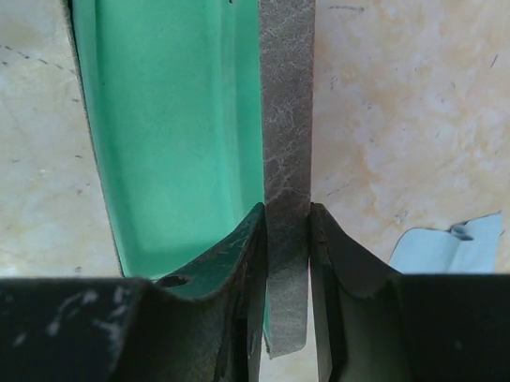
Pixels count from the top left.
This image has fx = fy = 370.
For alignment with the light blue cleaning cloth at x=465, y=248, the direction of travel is right.
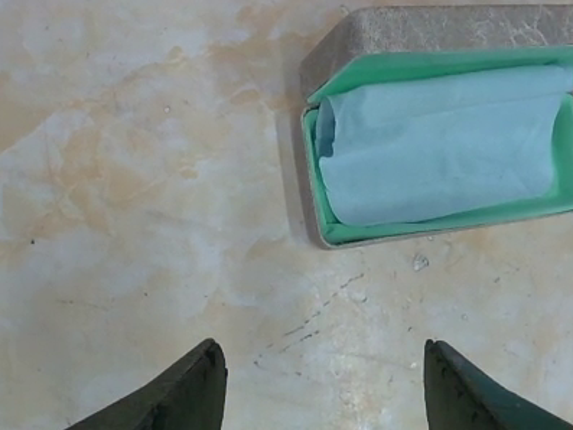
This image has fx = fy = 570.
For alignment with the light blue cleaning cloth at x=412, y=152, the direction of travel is right.
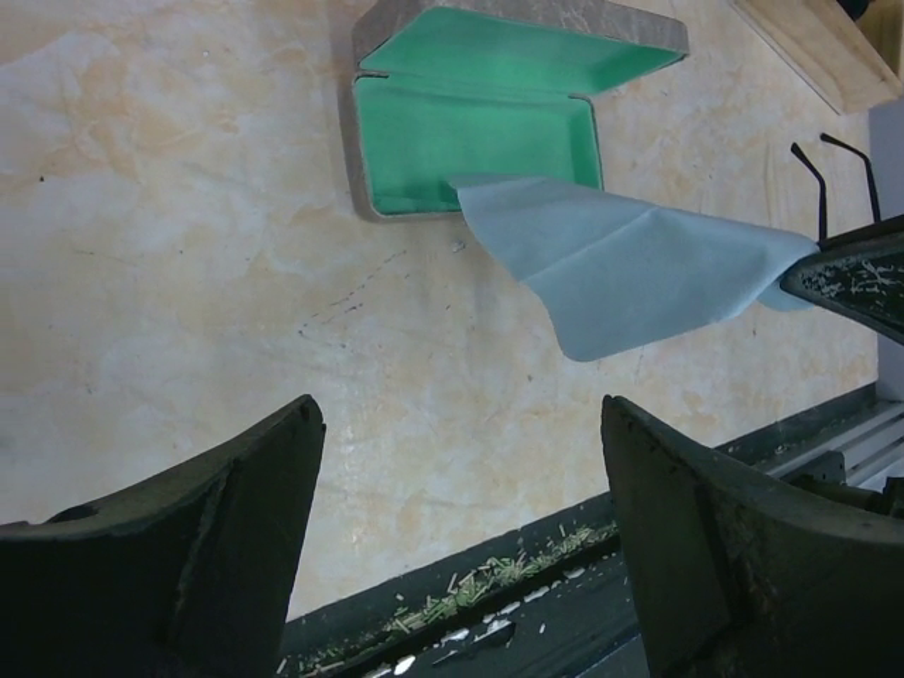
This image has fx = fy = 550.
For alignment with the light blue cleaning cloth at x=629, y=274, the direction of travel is right.
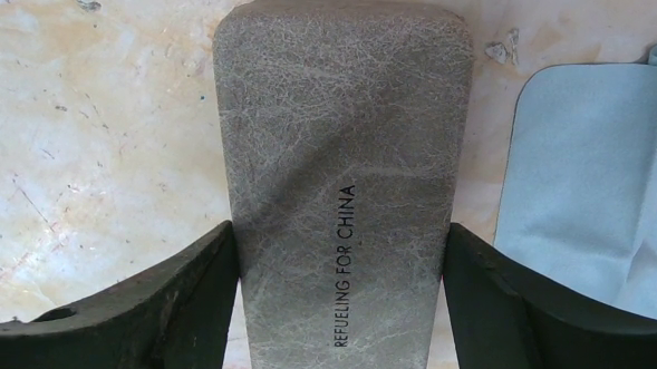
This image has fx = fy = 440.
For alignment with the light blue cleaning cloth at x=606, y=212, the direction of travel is right.
